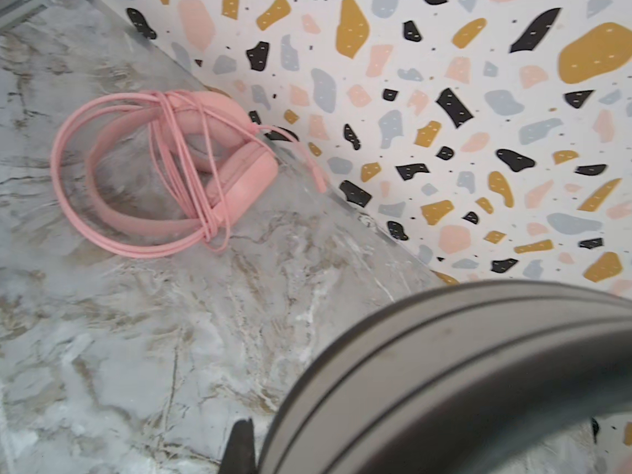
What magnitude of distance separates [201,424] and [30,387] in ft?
0.497

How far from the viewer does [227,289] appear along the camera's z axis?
1.383 feet

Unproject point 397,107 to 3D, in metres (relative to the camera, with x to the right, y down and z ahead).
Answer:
(0.104, -0.160, 0.509)

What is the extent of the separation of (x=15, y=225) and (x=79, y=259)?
62mm

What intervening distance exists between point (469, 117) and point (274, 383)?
1.276ft

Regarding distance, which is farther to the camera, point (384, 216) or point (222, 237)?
point (384, 216)

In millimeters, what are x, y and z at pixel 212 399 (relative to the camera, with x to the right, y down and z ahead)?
(-106, 153, 366)

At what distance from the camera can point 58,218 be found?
1.113ft

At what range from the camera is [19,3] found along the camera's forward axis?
41.9 cm

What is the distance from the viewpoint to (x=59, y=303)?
31.4cm

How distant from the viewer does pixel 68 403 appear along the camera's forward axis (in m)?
0.292

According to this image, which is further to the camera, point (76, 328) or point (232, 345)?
point (232, 345)

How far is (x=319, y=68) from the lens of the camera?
19.42 inches

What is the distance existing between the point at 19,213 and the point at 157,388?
20.2 cm

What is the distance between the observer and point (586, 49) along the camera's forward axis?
421 mm

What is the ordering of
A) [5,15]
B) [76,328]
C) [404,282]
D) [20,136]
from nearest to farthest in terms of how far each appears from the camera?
[76,328]
[20,136]
[5,15]
[404,282]

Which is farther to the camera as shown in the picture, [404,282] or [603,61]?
[404,282]

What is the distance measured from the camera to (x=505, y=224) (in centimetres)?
60.3

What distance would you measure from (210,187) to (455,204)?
1.281 ft

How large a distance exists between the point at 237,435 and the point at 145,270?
0.330 metres

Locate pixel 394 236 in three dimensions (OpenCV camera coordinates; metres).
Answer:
(0.133, 0.000, 0.676)

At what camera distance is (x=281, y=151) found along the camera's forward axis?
580mm

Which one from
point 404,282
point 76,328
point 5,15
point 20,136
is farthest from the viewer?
point 404,282
